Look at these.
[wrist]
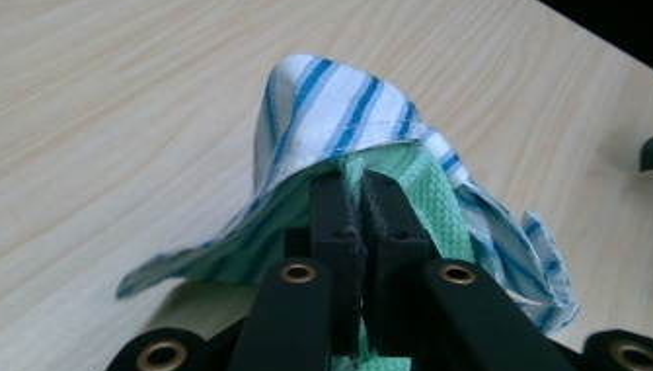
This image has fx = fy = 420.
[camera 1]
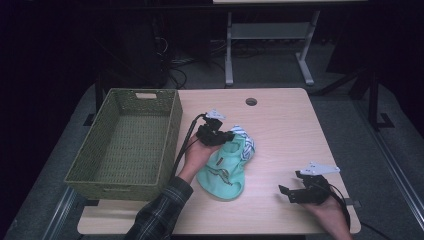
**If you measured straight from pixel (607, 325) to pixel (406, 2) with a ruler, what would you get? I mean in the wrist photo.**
24.6cm

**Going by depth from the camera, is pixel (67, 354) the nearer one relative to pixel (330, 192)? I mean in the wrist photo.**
no

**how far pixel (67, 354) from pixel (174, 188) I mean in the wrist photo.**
7.8cm

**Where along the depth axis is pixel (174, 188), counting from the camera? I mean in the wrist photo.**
19.3cm

